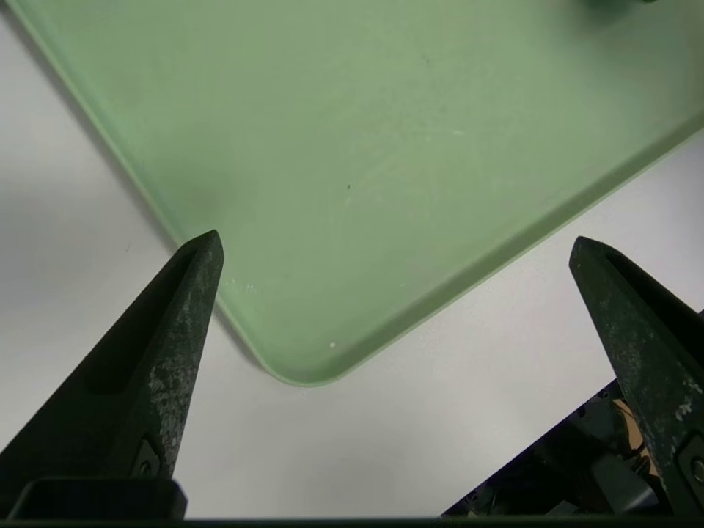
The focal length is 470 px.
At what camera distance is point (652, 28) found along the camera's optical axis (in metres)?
0.298

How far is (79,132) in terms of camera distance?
0.214 meters

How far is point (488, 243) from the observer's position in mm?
289

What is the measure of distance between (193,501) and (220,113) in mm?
211

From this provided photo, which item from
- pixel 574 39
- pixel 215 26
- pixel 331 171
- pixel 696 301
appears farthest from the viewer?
pixel 696 301

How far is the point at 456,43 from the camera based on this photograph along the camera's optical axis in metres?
0.259

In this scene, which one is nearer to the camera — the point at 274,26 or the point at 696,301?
the point at 274,26

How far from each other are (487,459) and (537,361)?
77 mm

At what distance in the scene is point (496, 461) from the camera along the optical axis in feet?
1.080

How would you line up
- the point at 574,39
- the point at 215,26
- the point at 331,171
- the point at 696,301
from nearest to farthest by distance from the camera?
the point at 215,26 < the point at 331,171 < the point at 574,39 < the point at 696,301

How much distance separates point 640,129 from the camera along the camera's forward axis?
0.310 metres

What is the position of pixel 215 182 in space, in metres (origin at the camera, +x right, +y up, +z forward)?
(-0.067, 0.040, 0.234)

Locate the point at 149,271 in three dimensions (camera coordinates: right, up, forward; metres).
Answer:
(-0.100, -0.004, 0.234)

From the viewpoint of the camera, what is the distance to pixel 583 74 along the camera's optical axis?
0.288 m

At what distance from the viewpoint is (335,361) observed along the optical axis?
0.890ft

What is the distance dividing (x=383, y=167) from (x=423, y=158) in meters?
0.025

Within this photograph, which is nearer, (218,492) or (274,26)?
(274,26)

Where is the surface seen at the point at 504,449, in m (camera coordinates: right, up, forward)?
(0.108, -0.131, 0.329)

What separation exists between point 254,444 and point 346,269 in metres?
0.113

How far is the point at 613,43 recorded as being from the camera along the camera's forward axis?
0.291 metres

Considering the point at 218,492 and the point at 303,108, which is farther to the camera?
the point at 218,492

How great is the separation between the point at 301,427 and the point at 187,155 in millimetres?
164

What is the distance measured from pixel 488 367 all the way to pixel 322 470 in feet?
0.409
